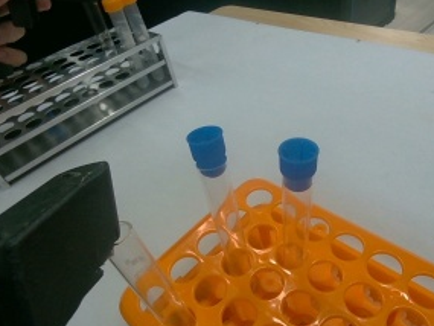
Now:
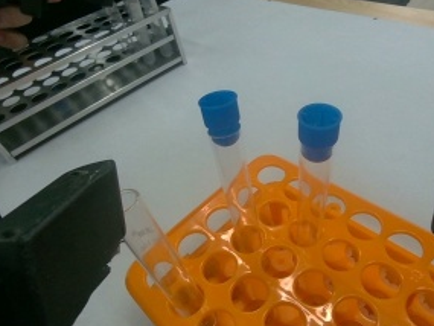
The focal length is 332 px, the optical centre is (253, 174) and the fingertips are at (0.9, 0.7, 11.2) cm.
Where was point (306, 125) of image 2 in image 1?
[286, 160]
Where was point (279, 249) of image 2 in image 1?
[267, 270]
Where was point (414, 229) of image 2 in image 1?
[394, 249]
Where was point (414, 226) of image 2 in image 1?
[394, 246]
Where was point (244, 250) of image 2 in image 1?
[234, 273]
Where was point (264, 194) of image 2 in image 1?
[252, 217]
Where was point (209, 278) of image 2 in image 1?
[200, 300]
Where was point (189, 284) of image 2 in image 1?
[181, 307]
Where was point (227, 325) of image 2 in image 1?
out of view
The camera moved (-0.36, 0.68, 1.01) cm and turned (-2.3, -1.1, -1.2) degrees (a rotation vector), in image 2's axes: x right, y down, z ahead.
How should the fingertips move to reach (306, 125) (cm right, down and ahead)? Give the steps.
Match in image 1: (286, 160)
Lens distortion: small
Corrected for the turn = (286, 160) rotated by (2.3, 1.1, 1.2) degrees = (293, 147)
Disparity in y = 147 - 125 = 22 px
Pixels from centre = 147 - 174 = -27 px
Depth = (focal length * move down - pixels from centre * move ahead) / disparity = (332 * 0.68 - (-27) * 1.01) / 22 = (225.76 - (-27.27)) / 22 = 253.03 / 22 = 11.5 cm
Right of the camera = (x - centre x) * depth / focal length = (306 - 253) * 11.5 / 332 = 1.8 cm
Down from the camera = (y - centre y) * depth / focal length = (125 - 174) * 11.5 / 332 = -1.7 cm
Offset = (right, down, depth) - fingertips = (1.8, -1.7, 11.5) - (0.9, 0.7, 11.2) = (0.9, -2.4, 0.3) cm
Is that point where the fingertips would close? no
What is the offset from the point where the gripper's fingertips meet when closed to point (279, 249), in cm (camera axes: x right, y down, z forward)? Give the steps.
Match in image 1: (267, 270)
Lens distortion: small
Corrected for the turn = (267, 270) rotated by (2.3, 1.1, 1.2) degrees = (271, 256)
Disparity in x = 271 - 279 = -8 px, too small to triangulate
Depth by eye ≈ 17.8 cm
Right of the camera = (x - centre x) * depth / focal length = (279 - 253) * 17.8 / 332 = 1.4 cm
Down from the camera = (y - centre y) * depth / focal length = (249 - 174) * 17.8 / 332 = 4.0 cm
Offset = (right, down, depth) - fingertips = (1.4, 4.0, 17.8) - (0.9, 0.7, 11.2) = (0.5, 3.3, 6.6) cm
Is that point where the fingertips would close? no
